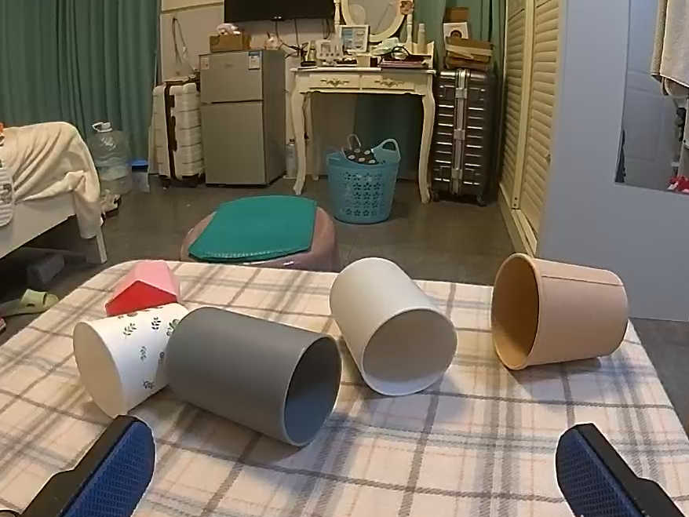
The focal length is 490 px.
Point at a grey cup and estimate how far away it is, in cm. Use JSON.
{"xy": [268, 376], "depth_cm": 26.3}
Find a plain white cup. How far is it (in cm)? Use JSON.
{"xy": [399, 337], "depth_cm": 32.0}
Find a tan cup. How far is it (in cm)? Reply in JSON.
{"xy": [552, 309], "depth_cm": 31.5}
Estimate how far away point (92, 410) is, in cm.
30.6
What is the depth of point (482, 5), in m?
2.366
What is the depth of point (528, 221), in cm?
182.0
